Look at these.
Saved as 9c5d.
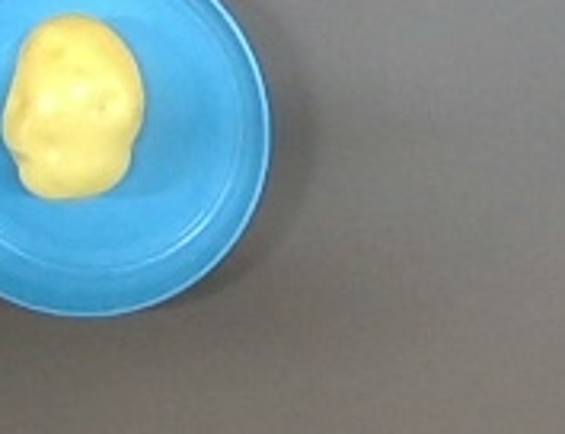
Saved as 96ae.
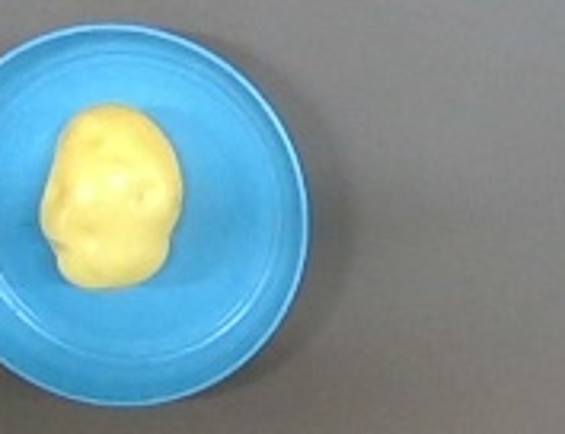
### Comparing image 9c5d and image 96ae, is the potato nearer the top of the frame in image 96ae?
no

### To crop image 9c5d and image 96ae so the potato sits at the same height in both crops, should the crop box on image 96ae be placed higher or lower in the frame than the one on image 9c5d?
lower

